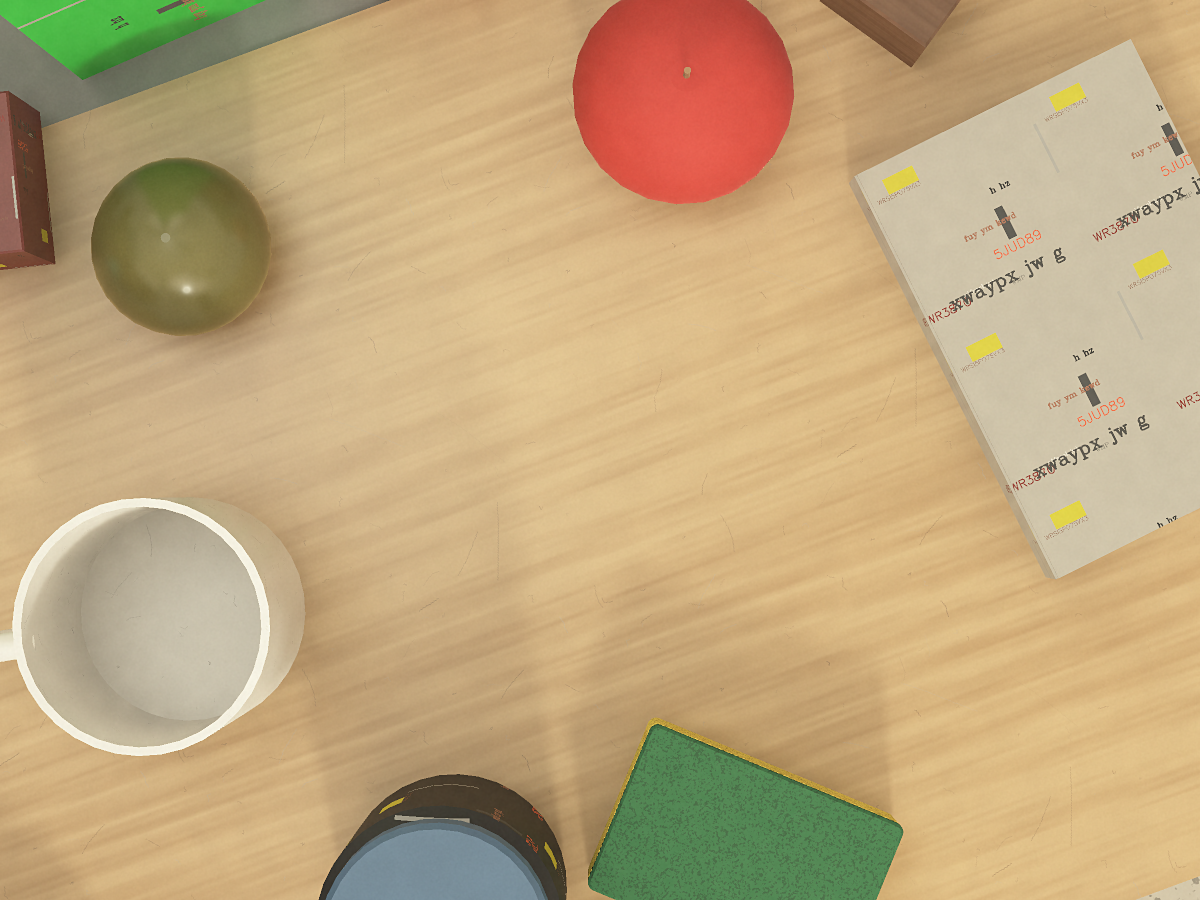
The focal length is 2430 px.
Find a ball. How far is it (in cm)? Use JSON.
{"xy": [181, 246], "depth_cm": 87.7}
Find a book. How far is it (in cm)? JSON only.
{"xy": [1061, 299], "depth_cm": 92.1}
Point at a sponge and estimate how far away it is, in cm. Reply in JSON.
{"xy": [734, 829], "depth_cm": 90.7}
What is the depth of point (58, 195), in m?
0.944
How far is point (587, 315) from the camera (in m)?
0.943
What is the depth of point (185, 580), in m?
0.937
